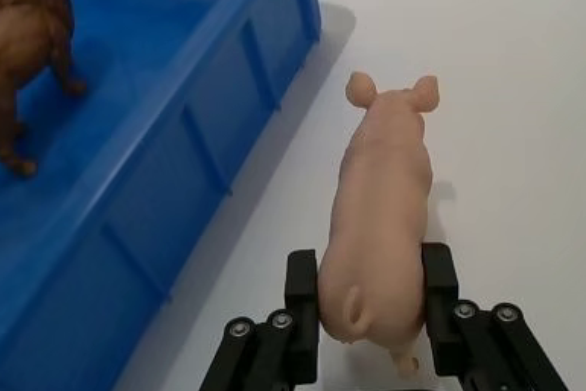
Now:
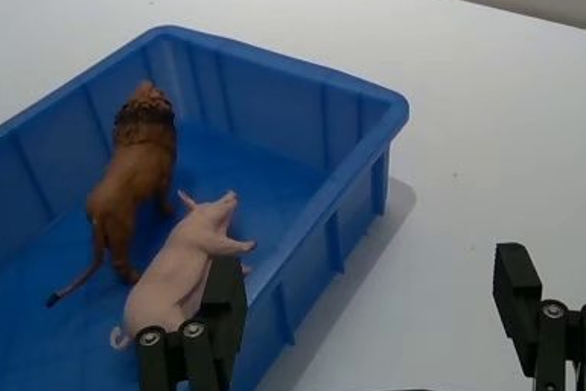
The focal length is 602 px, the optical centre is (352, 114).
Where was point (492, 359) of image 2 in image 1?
[462, 173]
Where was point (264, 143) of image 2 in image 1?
out of view
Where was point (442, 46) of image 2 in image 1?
out of view
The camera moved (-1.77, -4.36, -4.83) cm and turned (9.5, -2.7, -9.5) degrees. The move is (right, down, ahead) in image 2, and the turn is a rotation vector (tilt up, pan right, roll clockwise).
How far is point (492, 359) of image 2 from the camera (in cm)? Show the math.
Same point in image 1: (462, 173)
Lens distortion: small
Corrected for the turn = (462, 173) rotated by (-9.5, 2.7, 9.5) degrees = (475, 298)
Shift in y = 298 - 359 = -61 px
Pixels from centre = 298 - 114 = 184 px
Depth = (focal length * move down - pixels from centre * move ahead) / shift = (602 * (-4.36) - 184 * (-4.83)) / (-61) = (-2624.72 - (-888.72)) / (-61) = -1736 / (-61) = 28.5 cm
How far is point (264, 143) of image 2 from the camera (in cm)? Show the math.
Same point in image 1: out of view, so can't triangulate
Estimated depth ~ 38.0 cm
